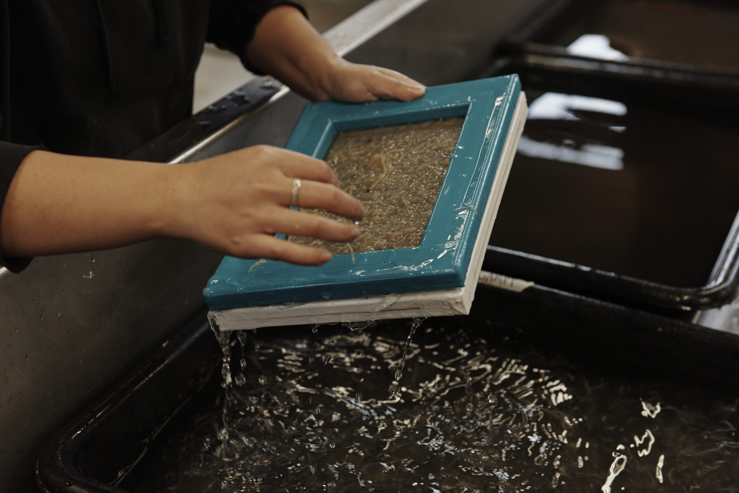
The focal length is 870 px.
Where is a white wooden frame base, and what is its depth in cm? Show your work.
Location: (392, 300)
Endpoints: (221, 329), (522, 132)
Span in pixels = √((522 − 221)² + (329 − 132)²) = 360 px
Real span ≈ 31.7 cm
Distance = focal length × real span ÷ span in pixels = 870 × 31.7 ÷ 360 = 76.6 cm
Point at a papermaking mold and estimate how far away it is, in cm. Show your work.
Location: (445, 219)
Endpoints: (243, 327), (524, 106)
Span in pixels = √((524 − 243)² + (327 − 106)²) = 357 px
Real span ≈ 32.3 cm
Distance = focal length × real span ÷ span in pixels = 870 × 32.3 ÷ 357 = 78.7 cm
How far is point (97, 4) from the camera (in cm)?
90.1
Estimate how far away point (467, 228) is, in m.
0.744
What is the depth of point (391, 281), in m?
0.725
